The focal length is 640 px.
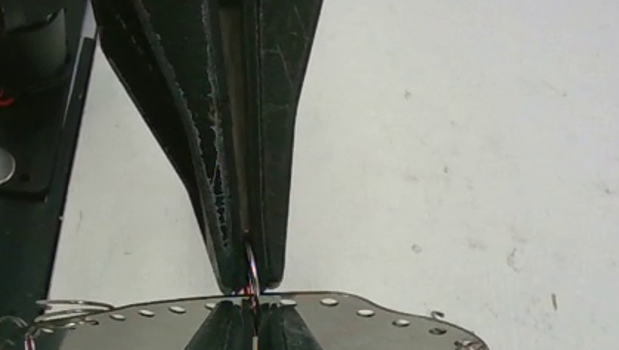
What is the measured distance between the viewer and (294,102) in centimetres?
13.0

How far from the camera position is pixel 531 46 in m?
0.609

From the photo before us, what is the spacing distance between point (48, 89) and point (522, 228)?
1.169 ft

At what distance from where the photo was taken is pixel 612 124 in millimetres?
586

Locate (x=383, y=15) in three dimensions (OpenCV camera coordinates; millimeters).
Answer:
(62, -136, 574)

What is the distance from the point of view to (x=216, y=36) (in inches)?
4.82

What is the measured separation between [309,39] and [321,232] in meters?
0.322

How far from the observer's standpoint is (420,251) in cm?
45.7

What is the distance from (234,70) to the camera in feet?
0.413

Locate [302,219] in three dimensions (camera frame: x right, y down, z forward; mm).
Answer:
(-6, 31, 443)

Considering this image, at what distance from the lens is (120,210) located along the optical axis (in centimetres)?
40.6

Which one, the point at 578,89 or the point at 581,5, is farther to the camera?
the point at 581,5

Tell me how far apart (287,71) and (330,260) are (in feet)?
1.036

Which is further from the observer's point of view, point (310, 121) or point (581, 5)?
point (581, 5)

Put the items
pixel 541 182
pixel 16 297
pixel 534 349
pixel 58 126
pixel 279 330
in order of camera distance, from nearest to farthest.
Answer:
1. pixel 279 330
2. pixel 16 297
3. pixel 58 126
4. pixel 534 349
5. pixel 541 182

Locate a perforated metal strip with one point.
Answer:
[355, 316]

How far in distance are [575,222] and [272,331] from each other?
44.7 cm

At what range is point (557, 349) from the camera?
44.9 cm
